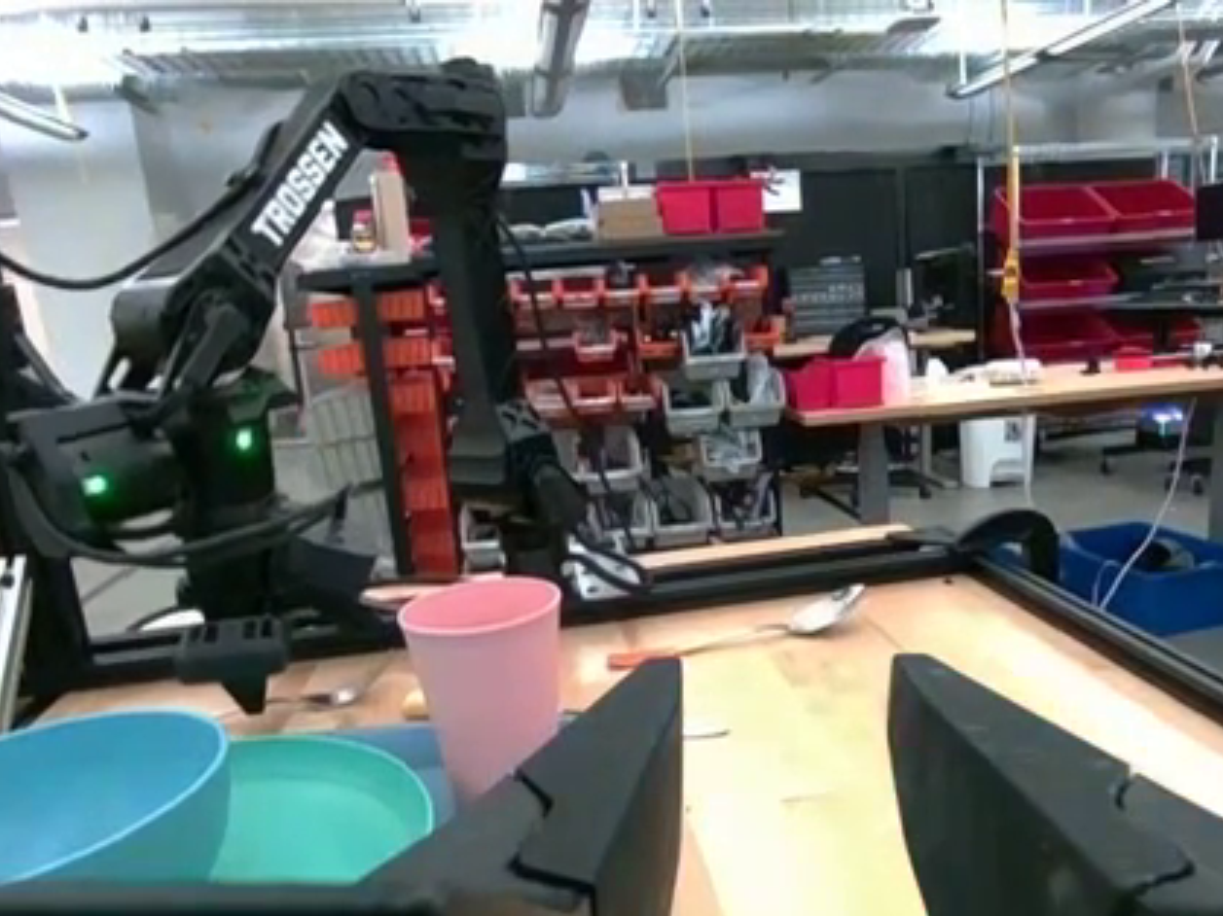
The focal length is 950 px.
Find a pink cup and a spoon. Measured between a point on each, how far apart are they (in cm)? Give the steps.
Pink cup: at (500, 727), depth: about 46.8 cm
Spoon: at (833, 608), depth: about 71.8 cm
Gap across the image: about 20.6 cm
Depth gap = 71.8 - 46.8 = 25.0 cm
Distance = sqrt(gap across the image^2 + depth gap^2) = sqrt(20.6^2 + 25.0^2) = 32.4 cm
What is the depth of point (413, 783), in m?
0.449
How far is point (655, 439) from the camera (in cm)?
239.4
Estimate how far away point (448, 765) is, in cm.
48.7
